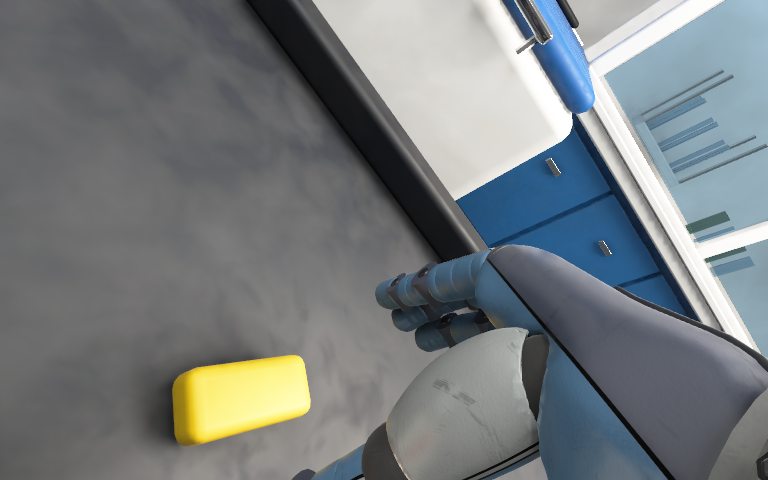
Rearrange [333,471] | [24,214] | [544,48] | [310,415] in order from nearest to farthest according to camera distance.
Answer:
[333,471] < [24,214] < [310,415] < [544,48]

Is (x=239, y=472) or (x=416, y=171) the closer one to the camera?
(x=239, y=472)

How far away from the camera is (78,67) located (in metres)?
0.202

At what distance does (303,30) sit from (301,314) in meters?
0.225

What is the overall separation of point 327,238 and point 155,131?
12.2cm

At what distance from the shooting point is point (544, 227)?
2170 millimetres

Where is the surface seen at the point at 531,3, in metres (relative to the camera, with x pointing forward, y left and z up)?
(1.100, -0.408, 0.655)

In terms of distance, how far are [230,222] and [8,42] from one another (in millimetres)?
126

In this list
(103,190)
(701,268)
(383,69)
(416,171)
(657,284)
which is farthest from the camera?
(657,284)

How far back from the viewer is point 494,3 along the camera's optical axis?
1193mm

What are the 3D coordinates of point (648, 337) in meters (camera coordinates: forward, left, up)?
(0.062, -0.042, -0.015)

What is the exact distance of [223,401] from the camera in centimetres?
16.6

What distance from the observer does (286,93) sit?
12.46 inches

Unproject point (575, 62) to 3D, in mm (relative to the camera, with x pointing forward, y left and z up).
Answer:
(1231, -593, 550)

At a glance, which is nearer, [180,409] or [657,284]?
[180,409]

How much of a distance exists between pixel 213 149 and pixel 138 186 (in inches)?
2.16

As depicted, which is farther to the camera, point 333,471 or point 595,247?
point 595,247

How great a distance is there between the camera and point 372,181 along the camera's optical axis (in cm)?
35.5

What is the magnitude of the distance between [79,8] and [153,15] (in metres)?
0.043

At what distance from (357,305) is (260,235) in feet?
0.272

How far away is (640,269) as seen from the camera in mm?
2090

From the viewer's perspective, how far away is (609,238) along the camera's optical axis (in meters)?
2.069

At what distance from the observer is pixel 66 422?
0.475 ft
